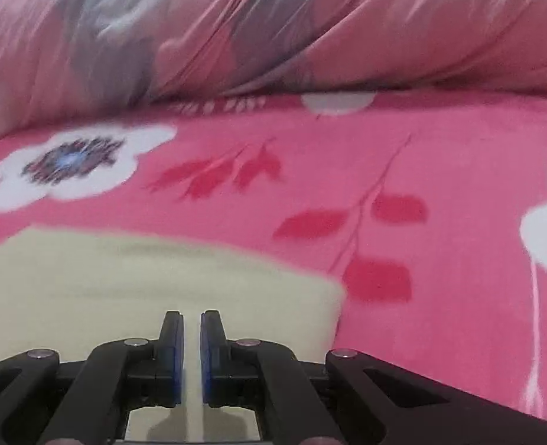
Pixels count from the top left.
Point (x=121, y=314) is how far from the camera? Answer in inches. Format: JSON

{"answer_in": 7.3}

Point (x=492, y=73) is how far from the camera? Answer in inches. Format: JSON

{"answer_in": 19.0}

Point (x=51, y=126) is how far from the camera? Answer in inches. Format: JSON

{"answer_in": 23.7}

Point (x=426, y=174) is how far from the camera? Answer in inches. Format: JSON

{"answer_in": 14.5}

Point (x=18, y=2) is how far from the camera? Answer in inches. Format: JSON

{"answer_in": 18.7}

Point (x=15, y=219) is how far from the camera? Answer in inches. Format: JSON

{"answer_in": 14.7}

